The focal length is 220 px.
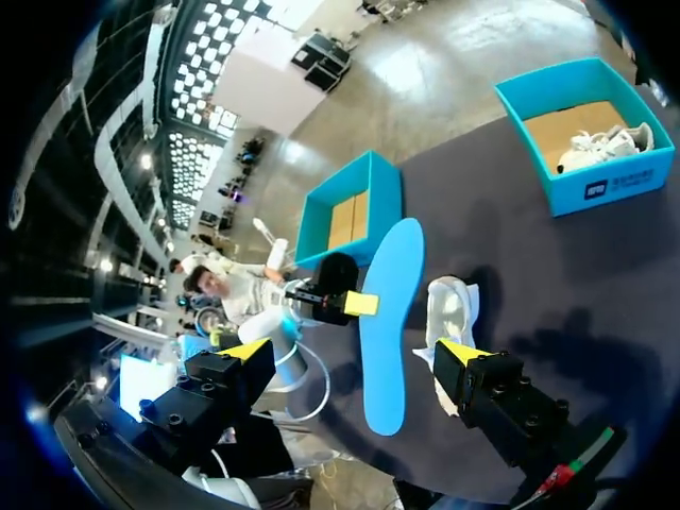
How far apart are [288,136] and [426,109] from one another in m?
4.987

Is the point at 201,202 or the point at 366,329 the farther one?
the point at 201,202

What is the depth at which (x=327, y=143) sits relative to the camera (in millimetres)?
3270

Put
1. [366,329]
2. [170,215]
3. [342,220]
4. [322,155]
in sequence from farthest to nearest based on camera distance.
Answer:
[170,215], [322,155], [342,220], [366,329]

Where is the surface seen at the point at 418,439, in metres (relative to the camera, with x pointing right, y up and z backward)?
(0.154, -0.435, -0.402)

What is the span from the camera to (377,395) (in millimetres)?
217

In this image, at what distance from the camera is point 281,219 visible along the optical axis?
388.1 cm

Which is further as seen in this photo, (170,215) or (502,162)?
(170,215)

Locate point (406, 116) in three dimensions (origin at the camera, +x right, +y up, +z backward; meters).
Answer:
(0.551, 1.558, -1.996)

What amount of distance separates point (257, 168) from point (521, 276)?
7747mm

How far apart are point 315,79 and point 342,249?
17.721 ft

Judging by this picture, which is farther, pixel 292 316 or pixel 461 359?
pixel 292 316

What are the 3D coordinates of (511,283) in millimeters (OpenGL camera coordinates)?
(316, -44, -371)

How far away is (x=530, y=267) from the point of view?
34.4 cm

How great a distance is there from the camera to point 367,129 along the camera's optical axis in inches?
98.44

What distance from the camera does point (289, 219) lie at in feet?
11.647

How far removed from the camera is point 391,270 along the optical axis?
0.829 feet

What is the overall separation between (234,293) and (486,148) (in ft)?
5.658

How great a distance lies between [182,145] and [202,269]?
7065 mm

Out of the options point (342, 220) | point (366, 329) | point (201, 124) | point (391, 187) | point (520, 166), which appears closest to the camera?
point (366, 329)

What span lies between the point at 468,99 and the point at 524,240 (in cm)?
186.8

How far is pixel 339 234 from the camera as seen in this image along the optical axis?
859 mm

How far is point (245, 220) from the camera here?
568.3 centimetres
